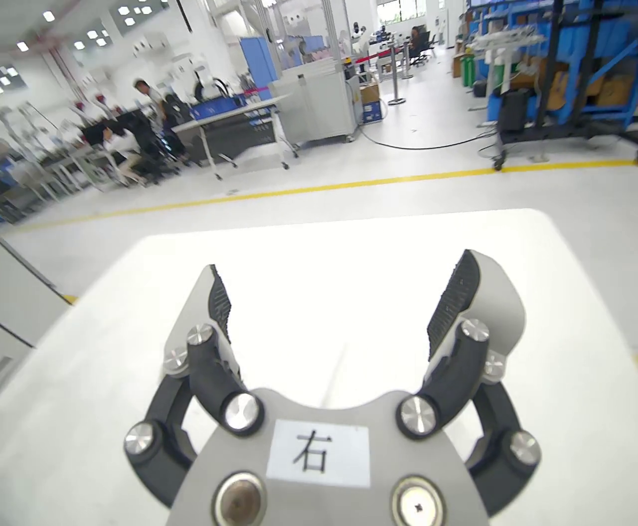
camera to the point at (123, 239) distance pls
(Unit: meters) 2.474 meters
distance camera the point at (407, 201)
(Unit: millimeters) 1736 millimeters
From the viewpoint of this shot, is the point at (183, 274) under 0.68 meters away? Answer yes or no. yes
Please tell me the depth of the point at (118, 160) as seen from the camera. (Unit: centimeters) 388.5 centimeters
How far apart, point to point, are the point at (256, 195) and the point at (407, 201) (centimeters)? 152.6 centimeters
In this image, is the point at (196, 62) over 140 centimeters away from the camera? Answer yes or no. yes
